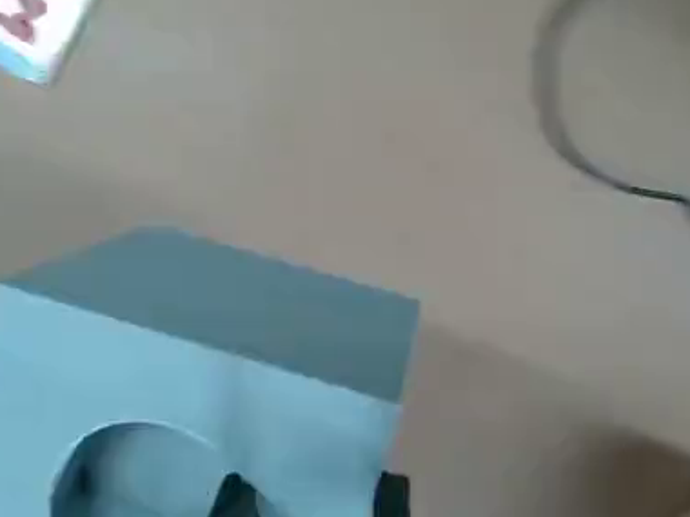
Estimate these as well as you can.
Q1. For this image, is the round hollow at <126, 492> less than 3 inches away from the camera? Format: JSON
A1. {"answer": false}

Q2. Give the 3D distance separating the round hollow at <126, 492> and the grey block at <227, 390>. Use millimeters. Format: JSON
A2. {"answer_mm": 44}

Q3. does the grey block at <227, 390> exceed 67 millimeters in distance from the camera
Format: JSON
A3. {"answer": true}

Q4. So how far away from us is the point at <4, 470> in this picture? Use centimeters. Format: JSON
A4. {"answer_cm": 15.6}

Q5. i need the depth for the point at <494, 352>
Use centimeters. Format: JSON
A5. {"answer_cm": 42.4}

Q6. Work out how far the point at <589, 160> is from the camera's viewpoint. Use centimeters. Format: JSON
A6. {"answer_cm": 41.5}

